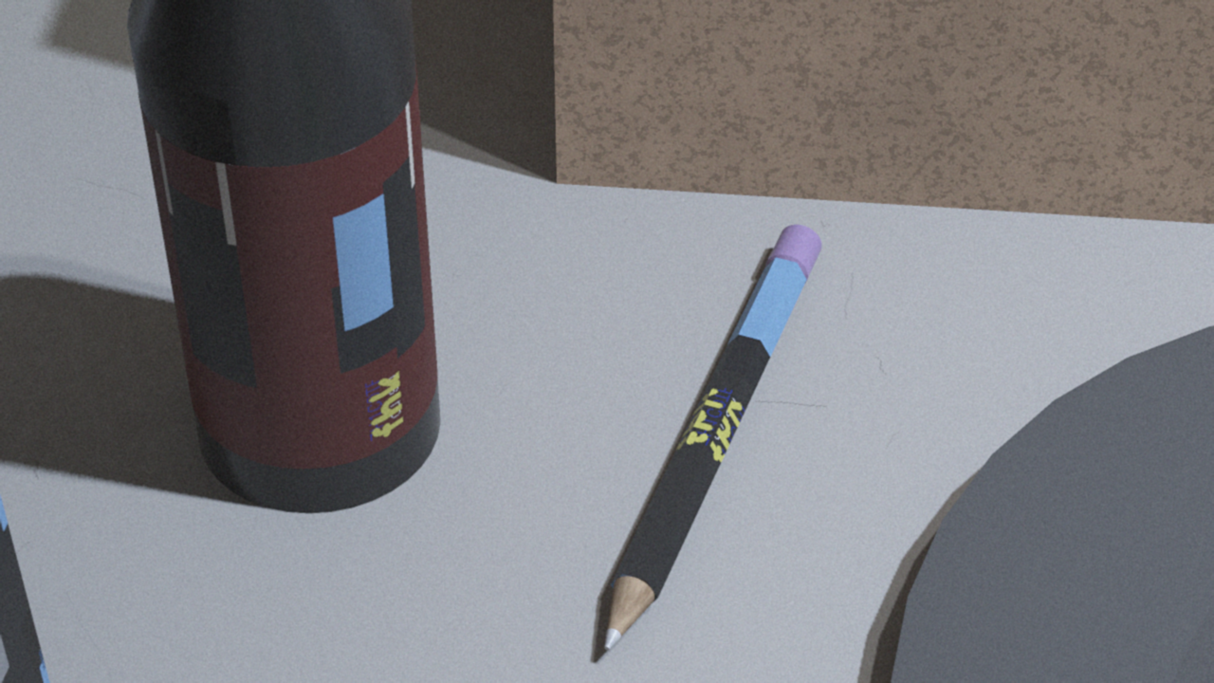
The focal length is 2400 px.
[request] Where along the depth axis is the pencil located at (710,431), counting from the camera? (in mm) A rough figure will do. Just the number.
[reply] 548
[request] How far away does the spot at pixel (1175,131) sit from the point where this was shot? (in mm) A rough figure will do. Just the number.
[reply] 595
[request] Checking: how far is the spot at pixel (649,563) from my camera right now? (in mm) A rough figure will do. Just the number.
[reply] 520
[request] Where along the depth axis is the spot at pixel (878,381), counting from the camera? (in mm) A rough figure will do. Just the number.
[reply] 574
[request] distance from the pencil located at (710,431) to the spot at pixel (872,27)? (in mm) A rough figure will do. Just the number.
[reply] 110
